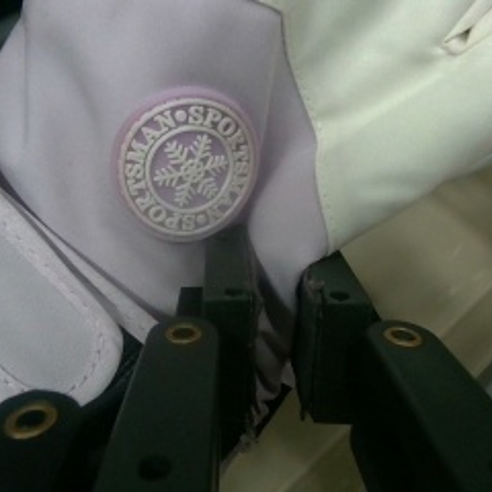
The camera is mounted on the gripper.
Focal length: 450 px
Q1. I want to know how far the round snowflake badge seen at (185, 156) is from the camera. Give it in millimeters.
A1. roughly 80 mm

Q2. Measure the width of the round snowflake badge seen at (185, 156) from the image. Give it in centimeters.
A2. roughly 2.6 cm

